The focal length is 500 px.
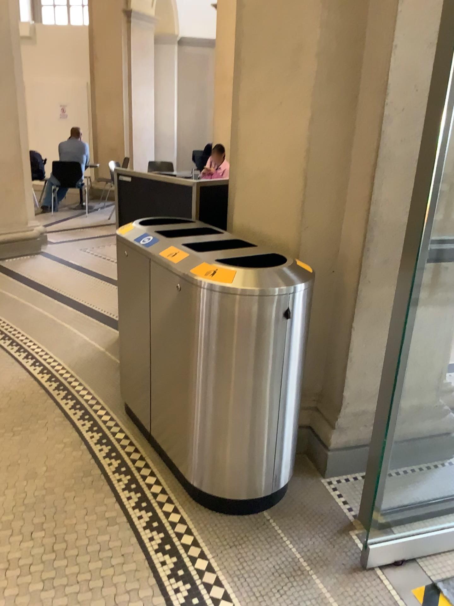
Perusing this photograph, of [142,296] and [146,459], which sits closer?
[142,296]

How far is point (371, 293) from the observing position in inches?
84.6

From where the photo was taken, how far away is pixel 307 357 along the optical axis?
2.44 metres

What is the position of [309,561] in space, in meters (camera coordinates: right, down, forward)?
(0.30, 0.95, 1.85)

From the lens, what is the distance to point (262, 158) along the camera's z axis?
92.0 inches

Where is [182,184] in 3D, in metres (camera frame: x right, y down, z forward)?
(-0.26, -0.67, 2.91)

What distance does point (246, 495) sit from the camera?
2.03 meters

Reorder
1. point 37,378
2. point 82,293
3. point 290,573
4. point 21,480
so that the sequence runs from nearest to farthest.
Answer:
1. point 290,573
2. point 21,480
3. point 37,378
4. point 82,293

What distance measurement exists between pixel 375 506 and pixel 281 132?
5.29 ft

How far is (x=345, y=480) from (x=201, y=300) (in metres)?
1.14

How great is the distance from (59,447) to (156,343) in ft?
2.53

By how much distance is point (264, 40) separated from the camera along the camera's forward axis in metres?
2.21

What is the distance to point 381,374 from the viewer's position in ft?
6.88

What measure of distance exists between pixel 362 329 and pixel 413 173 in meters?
0.68

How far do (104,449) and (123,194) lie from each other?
164cm

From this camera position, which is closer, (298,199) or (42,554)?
(42,554)

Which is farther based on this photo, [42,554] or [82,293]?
[82,293]

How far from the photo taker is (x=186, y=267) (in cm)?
187

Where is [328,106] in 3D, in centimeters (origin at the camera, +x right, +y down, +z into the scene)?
(40, -78, 202)

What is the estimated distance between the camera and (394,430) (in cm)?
236

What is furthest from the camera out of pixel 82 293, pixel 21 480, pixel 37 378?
pixel 82 293

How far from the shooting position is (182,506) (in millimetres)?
2076

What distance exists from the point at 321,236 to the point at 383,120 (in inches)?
20.8
